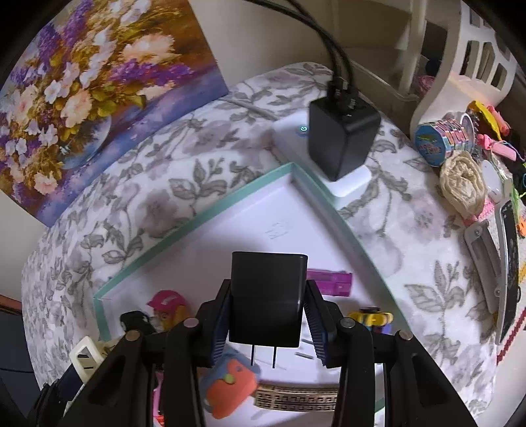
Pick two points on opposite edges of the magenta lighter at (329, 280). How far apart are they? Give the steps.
Real size ~ 2.0 cm
Endpoints: (328, 295), (330, 270)
Apparent size = sqrt((330 - 328)**2 + (295 - 270)**2) = 25 px
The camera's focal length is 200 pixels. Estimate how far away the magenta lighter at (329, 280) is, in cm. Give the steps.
Distance from the camera = focal length * real size / apparent size = 200 * 2.0 / 25 = 16.0 cm
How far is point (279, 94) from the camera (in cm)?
26.0
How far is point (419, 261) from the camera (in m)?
0.155
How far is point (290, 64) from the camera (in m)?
0.306
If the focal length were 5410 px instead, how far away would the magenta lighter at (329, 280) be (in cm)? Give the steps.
Distance from the camera = focal length * real size / apparent size = 5410 * 2.0 / 25 = 432.8 cm
